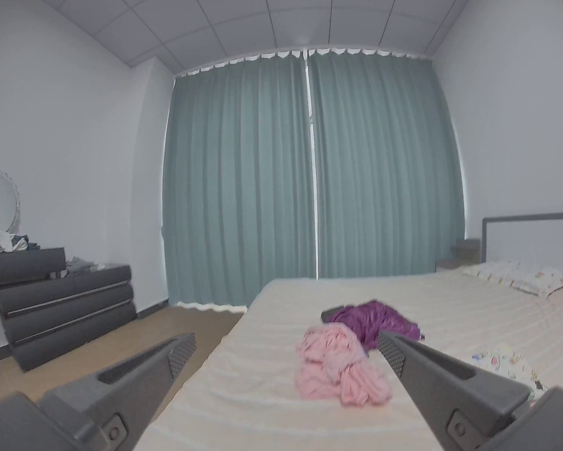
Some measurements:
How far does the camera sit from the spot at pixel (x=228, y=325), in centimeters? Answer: Close to 153.7 cm.
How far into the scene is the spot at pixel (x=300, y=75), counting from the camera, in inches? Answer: Roughly 72.9 in.
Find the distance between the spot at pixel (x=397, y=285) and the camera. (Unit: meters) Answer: 1.146 m from the camera.
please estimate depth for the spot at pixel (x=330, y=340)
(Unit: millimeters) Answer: About 440 mm from the camera.
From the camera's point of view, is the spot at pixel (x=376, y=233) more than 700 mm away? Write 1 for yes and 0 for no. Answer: 1
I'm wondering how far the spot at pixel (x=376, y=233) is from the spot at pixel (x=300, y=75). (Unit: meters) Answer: It comes to 1.857 m.
